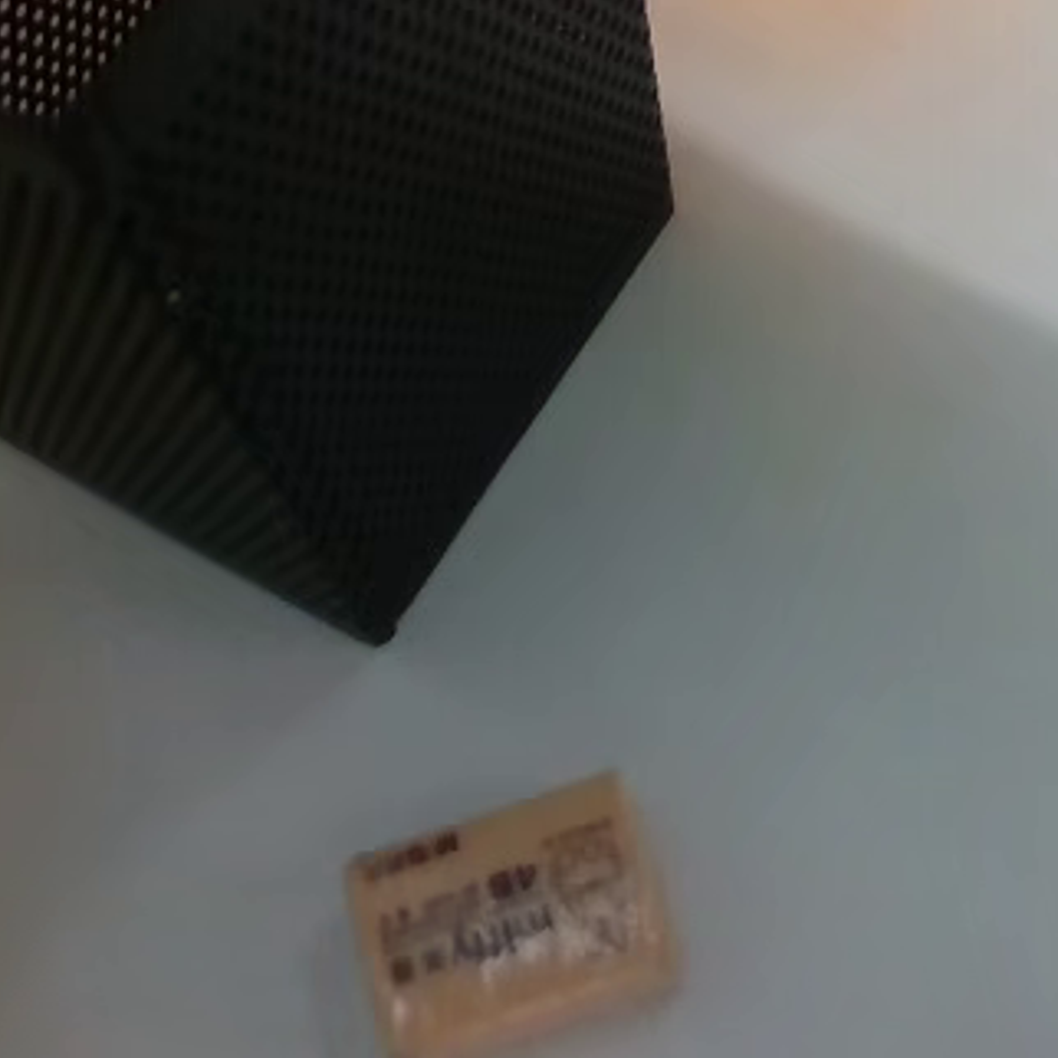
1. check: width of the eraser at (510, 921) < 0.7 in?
nope
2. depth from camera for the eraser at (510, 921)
21.3 cm
